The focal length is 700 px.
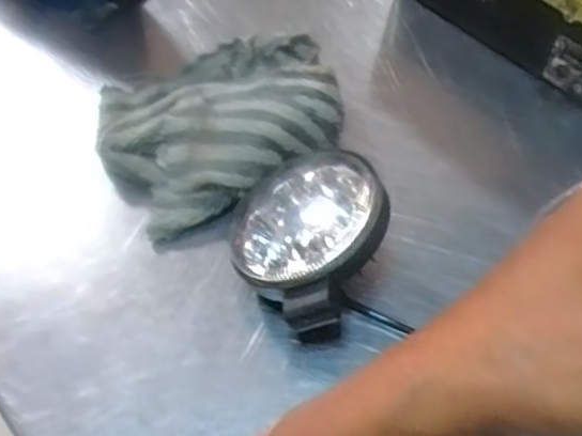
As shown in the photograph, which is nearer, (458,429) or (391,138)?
(458,429)

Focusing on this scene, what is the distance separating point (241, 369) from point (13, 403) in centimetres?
10.3

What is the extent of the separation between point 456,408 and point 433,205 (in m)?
0.192

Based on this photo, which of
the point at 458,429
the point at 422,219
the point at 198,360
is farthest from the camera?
the point at 422,219

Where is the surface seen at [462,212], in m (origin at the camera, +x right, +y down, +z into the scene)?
(0.095, -0.003, 0.383)

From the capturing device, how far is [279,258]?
32.1 cm

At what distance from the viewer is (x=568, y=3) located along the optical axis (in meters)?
0.444

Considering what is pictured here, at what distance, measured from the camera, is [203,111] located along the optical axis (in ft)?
1.233

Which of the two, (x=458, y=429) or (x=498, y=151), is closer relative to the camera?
(x=458, y=429)

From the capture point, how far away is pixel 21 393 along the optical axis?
12.62 inches

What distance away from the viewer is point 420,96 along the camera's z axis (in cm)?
43.5

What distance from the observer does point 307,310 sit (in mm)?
300

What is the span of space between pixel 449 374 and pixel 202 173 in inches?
7.65

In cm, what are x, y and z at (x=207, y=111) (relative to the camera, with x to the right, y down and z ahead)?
(-4.5, -5.7, 37.3)

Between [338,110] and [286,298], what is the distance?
4.80 inches

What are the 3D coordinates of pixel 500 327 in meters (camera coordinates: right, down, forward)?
(0.062, 0.032, 0.205)

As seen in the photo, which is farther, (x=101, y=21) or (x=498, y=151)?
(x=101, y=21)

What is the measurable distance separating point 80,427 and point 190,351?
0.058 metres

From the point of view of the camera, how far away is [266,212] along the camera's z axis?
34.8 centimetres

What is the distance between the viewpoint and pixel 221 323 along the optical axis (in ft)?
1.117

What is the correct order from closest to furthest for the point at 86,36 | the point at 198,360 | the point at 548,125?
the point at 198,360, the point at 548,125, the point at 86,36

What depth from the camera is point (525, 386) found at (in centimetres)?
19.8

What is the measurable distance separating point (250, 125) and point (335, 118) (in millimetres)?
48
